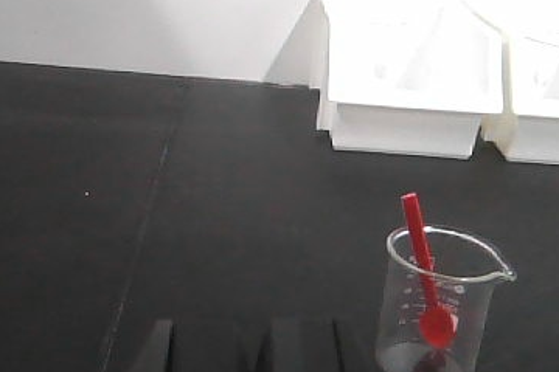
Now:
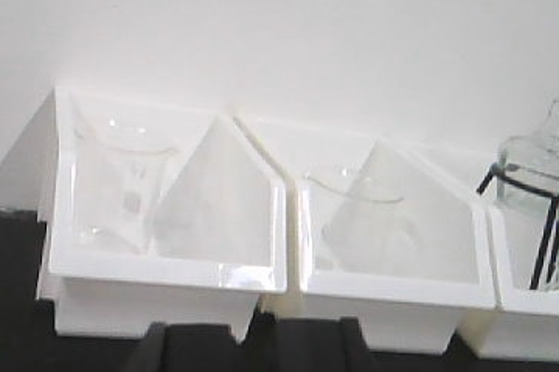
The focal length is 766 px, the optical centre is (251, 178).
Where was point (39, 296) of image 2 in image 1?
[319, 128]
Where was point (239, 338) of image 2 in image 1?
[465, 154]
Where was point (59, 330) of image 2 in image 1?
[336, 147]
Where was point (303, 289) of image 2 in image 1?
[516, 112]
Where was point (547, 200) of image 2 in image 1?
out of view
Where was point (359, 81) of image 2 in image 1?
out of view
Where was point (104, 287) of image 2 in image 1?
[366, 113]
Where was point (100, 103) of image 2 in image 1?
out of view
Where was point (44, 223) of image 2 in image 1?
[315, 89]
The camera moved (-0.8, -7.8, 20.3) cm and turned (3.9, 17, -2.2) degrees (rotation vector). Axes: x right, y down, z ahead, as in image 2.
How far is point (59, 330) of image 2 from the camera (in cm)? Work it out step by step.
In image 1: (336, 147)
Lens distortion: small
Corrected for the turn = (336, 147) rotated by (-3.9, -17, 2.2) degrees = (107, 198)
Disparity in y = 198 - 330 = -132 px
Pixels from centre = 198 - 178 = 20 px
Depth = (focal length × move down - pixels from centre × move ahead) / disparity = (766 × (-7.8) - 20 × 20.3) / (-132) = (-5974.8 - 406) / (-132) = -6380.8 / (-132) = 48.3 cm
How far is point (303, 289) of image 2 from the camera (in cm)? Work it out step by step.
In image 1: (516, 112)
Lens distortion: small
Corrected for the turn = (516, 112) rotated by (-3.9, -17, 2.2) degrees = (280, 172)
Disparity in y = 172 - 289 = -117 px
Pixels from centre = 172 - 178 = -6 px
Depth = (focal length × move down - pixels from centre × move ahead) / disparity = (766 × (-7.8) - (-6) × 20.3) / (-117) = (-5974.8 - (-121.8)) / (-117) = -5853 / (-117) = 50.0 cm
